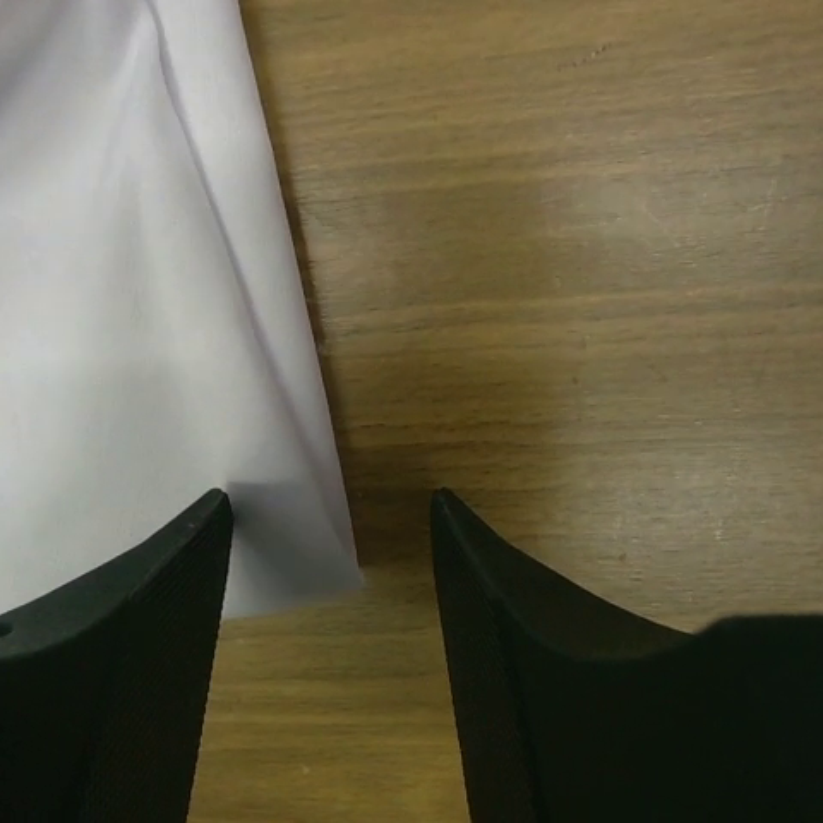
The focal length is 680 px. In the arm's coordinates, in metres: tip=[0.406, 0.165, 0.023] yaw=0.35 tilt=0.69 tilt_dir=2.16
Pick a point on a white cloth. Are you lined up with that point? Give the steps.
White cloth: at (59, 338)
Spot straight below the gripper: (331, 497)
Offset right in the image ≈ -0.061 m
Offset up in the image ≈ 0.036 m
Image right, in the arm's axes = (cos(yaw), sin(yaw)) = (cos(0.35), sin(0.35)) = (0.939, 0.343)
Image up, in the arm's axes = (-sin(yaw), cos(yaw)) = (-0.343, 0.939)
Move = offset right × image right + offset up × image up = -0.061 × (0.939, 0.343) + 0.036 × (-0.343, 0.939) = (-0.070, 0.013) m
Goal = tip + move = (0.406, 0.165) + (-0.070, 0.013) = (0.336, 0.178) m
Distance to move = √((-0.070)² + 0.013²) = 0.071 m
Lined up (within 0.02 m)? 0.071 ≥ 0.02, so no
